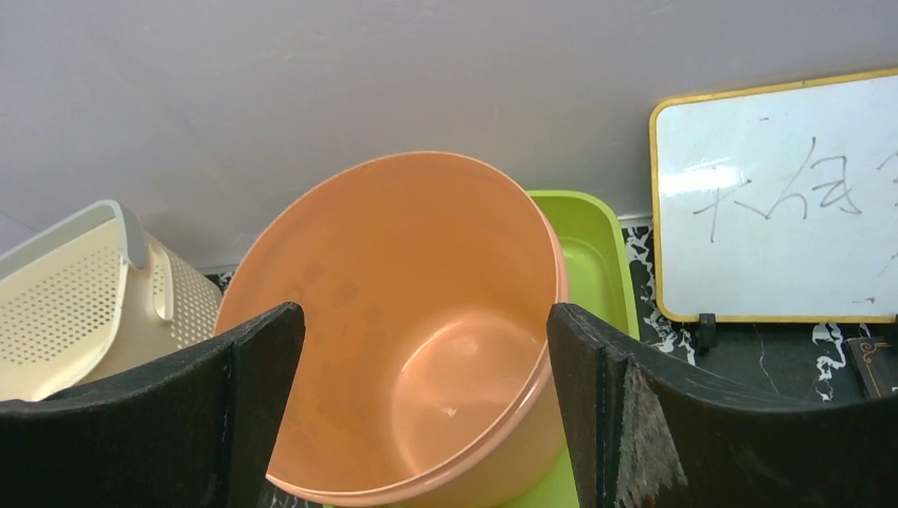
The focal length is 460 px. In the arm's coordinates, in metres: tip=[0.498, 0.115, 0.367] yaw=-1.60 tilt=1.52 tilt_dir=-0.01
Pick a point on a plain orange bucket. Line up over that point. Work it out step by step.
Plain orange bucket: pixel (413, 254)
Going straight down, the gripper lands at: (528, 448)
Gap right in the image ≈ -0.088 m
Gap up in the image ≈ 0.186 m
Image right, in the arm's axes = (cos(yaw), sin(yaw)) = (cos(-1.60), sin(-1.60)) = (-0.029, -1.000)
Image up, in the arm's axes = (-sin(yaw), cos(yaw)) = (1.000, -0.029)
Move = gap right · image right + gap up · image up = -0.088 · (-0.029, -1.000) + 0.186 · (1.000, -0.029) = (0.189, 0.083) m
New position = tip + move = (0.498, 0.115) + (0.189, 0.083) = (0.687, 0.198) m
Distance to move = √(0.189² + 0.083²) = 0.206 m
Lined up before the move (within 0.02 m)? 0.206 ≥ 0.02, so no
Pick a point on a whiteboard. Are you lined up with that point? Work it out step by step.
Whiteboard: pixel (774, 156)
Going straight down, the gripper lands at: (528, 448)
Gap right in the image ≈ 0.243 m
Gap up in the image ≈ 0.235 m
Image right, in the arm's axes = (cos(yaw), sin(yaw)) = (cos(-1.60), sin(-1.60)) = (-0.029, -1.000)
Image up, in the arm's axes = (-sin(yaw), cos(yaw)) = (1.000, -0.029)
Move = gap right · image right + gap up · image up = 0.243 · (-0.029, -1.000) + 0.235 · (1.000, -0.029) = (0.228, -0.250) m
New position = tip + move = (0.498, 0.115) + (0.228, -0.250) = (0.726, -0.135) m
Distance to move = √(0.228² + (-0.250)²) = 0.338 m
Lined up (within 0.02 m)? 0.338 ≥ 0.02, so no
